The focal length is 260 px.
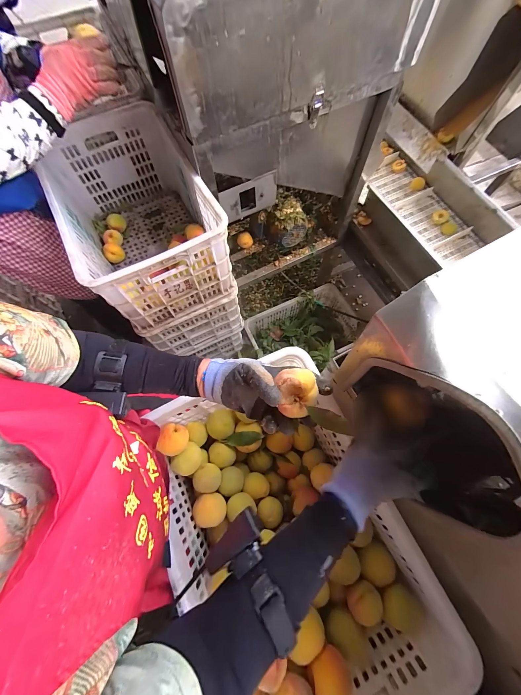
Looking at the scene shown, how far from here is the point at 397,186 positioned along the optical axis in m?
1.29

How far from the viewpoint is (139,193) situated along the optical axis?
36.93 inches

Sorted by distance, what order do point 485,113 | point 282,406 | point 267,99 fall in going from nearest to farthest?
point 282,406
point 267,99
point 485,113

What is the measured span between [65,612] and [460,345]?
0.33 meters

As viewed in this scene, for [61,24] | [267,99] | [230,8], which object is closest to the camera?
[230,8]

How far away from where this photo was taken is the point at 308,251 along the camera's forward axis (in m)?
1.23

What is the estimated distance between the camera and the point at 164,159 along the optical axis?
0.88m

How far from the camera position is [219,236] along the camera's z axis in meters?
0.62

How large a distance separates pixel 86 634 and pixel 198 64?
77.2 cm

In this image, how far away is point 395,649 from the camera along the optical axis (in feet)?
1.39

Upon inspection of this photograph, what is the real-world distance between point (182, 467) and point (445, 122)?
1690mm

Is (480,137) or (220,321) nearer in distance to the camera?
(220,321)

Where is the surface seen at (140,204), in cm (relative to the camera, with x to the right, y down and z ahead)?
(-44.0, -52.2, 95.9)

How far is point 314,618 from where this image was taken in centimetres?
44.0

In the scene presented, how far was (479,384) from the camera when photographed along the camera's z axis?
187 mm

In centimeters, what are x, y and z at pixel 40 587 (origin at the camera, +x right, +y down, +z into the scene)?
(-13.8, 15.0, 16.4)

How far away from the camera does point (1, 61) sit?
0.54 meters

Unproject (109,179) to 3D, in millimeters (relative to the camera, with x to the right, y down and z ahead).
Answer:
(-487, -542, 847)

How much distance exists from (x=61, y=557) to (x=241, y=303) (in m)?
1.55

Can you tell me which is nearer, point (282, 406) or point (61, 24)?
point (282, 406)

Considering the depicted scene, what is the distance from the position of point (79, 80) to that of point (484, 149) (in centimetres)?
235.5

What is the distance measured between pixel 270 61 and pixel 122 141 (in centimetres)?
52.0

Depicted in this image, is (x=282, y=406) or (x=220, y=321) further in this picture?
(x=220, y=321)
